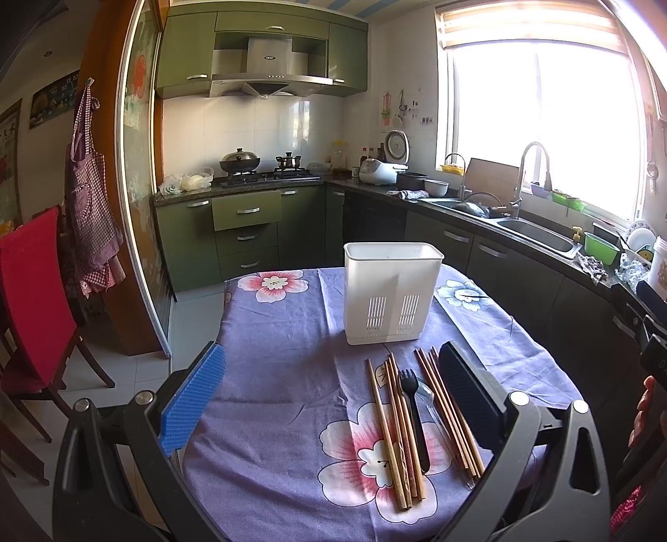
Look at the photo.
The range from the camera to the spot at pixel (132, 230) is 917mm.
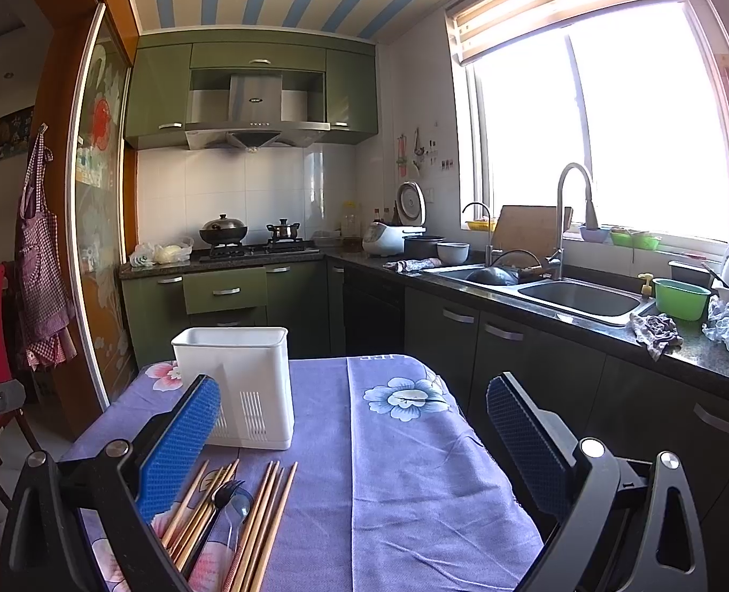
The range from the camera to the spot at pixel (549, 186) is 1282mm.
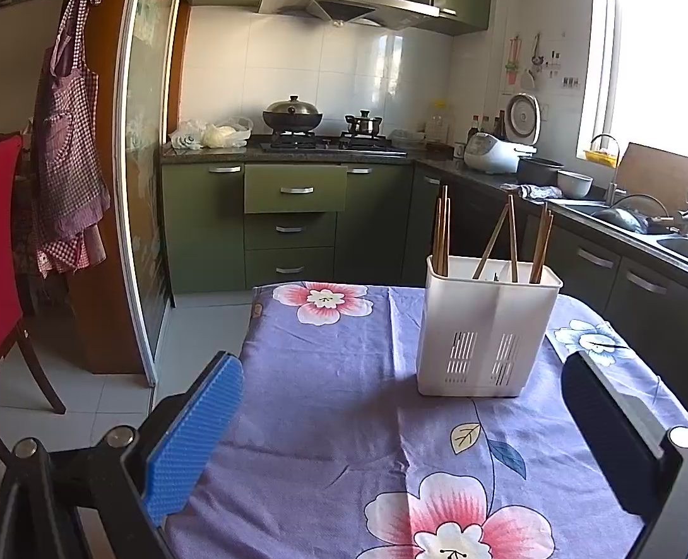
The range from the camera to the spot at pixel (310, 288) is 683mm.
